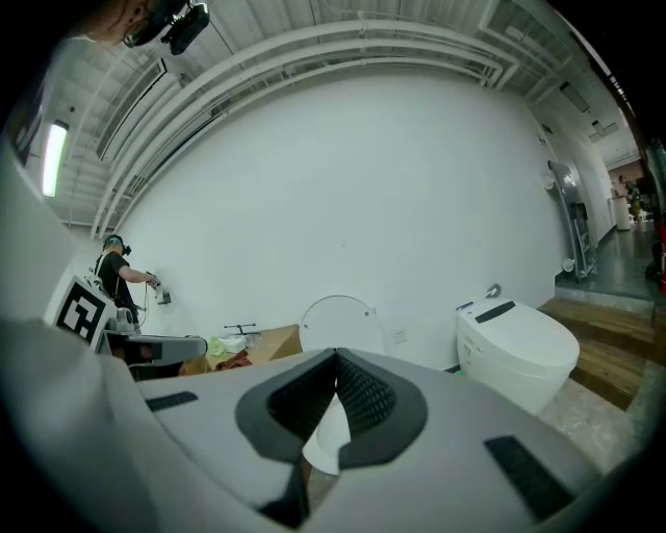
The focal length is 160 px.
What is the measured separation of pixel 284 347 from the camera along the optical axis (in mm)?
695

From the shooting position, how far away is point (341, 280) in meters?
0.89

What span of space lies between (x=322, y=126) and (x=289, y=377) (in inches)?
51.94

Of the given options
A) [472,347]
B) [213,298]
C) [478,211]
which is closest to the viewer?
[472,347]

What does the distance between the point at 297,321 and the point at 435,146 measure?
1469mm

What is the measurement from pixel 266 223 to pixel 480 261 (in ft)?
4.51

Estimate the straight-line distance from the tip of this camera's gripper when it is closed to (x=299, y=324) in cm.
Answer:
88.8

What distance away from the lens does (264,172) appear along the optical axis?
0.91 metres

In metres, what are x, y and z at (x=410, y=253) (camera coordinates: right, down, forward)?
(0.424, -0.093, 0.843)

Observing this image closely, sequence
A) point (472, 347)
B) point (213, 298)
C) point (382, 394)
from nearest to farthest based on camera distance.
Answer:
point (382, 394)
point (472, 347)
point (213, 298)

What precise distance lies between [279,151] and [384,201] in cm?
79.1

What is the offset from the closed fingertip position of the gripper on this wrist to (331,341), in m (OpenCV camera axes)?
(-0.012, 0.267, 0.555)

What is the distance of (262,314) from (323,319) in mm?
498

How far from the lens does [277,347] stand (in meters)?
0.66

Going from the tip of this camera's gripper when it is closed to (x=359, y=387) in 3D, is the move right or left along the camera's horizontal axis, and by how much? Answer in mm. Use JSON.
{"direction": "right", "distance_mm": 21}

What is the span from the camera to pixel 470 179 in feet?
2.55

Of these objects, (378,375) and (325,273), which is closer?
(378,375)

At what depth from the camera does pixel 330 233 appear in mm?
887

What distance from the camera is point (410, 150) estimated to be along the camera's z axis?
2.676ft

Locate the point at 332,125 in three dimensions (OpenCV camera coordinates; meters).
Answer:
(-0.023, -0.994, 0.860)

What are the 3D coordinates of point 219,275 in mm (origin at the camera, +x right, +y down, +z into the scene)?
(-827, 39, 968)

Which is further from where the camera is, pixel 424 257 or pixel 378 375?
pixel 424 257

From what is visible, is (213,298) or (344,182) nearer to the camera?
(344,182)

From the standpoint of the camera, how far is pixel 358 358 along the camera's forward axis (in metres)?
0.09

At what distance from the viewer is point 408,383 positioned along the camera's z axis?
0.200ft

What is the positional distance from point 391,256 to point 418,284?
0.750 ft

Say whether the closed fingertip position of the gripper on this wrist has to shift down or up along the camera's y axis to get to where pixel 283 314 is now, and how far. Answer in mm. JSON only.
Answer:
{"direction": "down", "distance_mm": 226}
